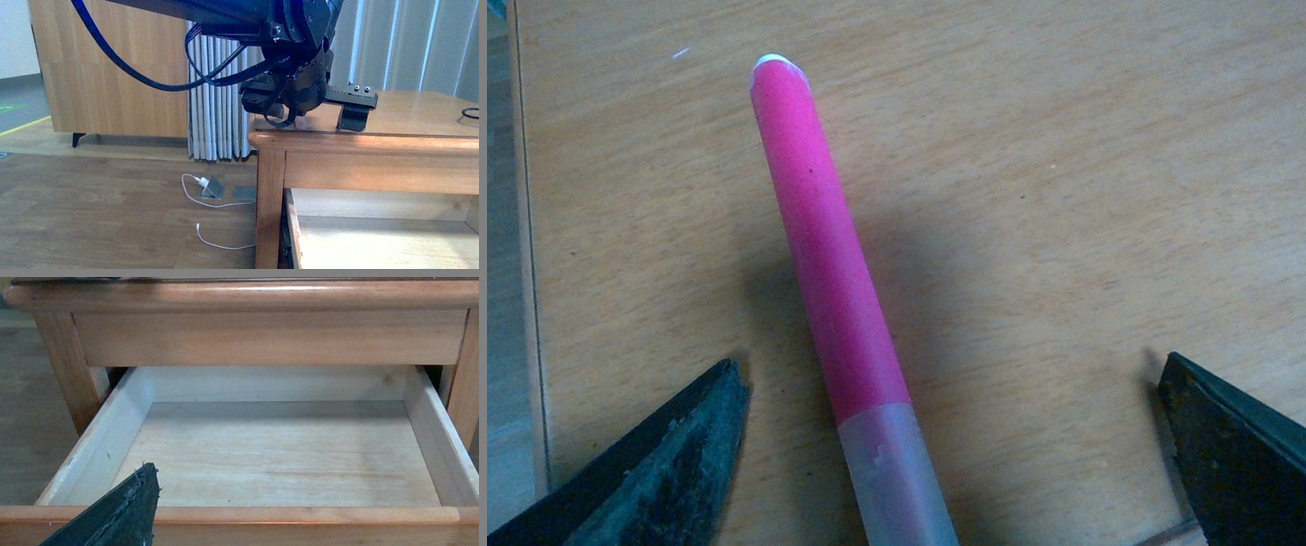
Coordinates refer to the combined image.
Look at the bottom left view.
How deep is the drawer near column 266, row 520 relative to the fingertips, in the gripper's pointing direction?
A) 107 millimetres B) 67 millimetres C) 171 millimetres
A
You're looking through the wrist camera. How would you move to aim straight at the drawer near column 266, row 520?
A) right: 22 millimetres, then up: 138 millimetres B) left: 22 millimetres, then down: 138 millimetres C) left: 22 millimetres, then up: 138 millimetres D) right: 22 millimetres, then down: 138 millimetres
B
